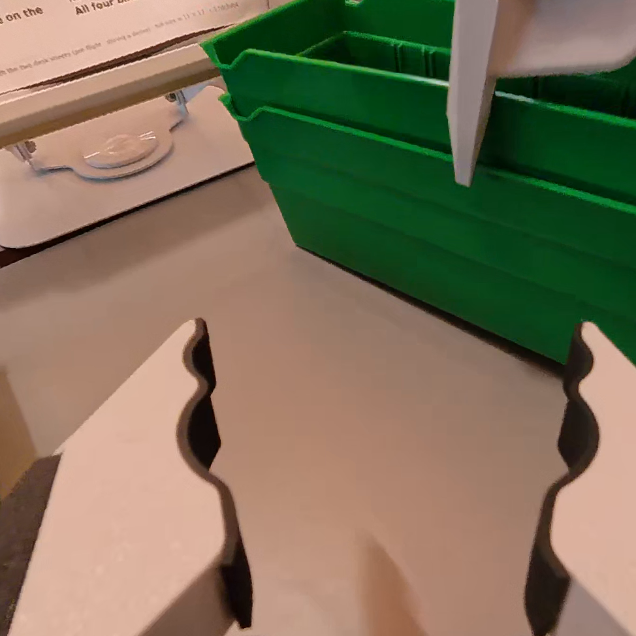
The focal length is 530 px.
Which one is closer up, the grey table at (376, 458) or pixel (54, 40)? The grey table at (376, 458).
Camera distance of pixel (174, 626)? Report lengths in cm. 6.3 cm.
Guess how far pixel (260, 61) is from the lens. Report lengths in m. 0.275 m.
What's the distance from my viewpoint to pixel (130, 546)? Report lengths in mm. 74 mm.
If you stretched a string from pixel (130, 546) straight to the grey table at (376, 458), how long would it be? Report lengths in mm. 192 mm.
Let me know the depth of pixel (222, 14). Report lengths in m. 0.361 m.
